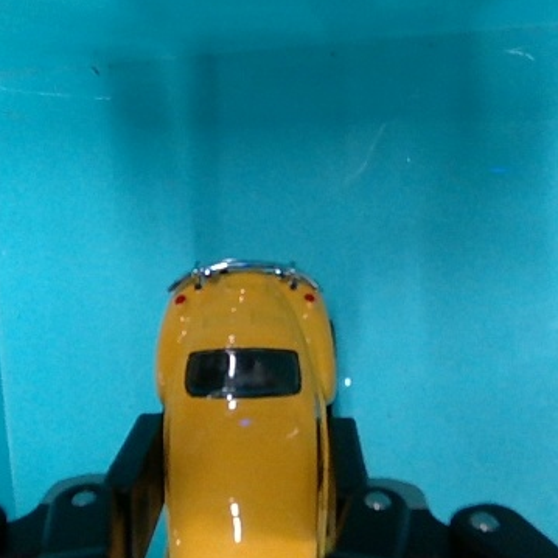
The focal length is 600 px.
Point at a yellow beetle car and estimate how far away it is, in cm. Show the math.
Pixel: (246, 339)
Edge pixels: (163, 431), (327, 431)
Size in pixels = 327 − 163 = 164 px
Real size ≈ 3.9 cm
Depth = focal length × real size / size in pixels = 600 × 3.9 / 164 = 14.3 cm
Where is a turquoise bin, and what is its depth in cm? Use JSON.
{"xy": [470, 89], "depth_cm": 17.7}
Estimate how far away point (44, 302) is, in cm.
24.3
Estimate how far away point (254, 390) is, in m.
0.142
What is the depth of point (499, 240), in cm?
18.1
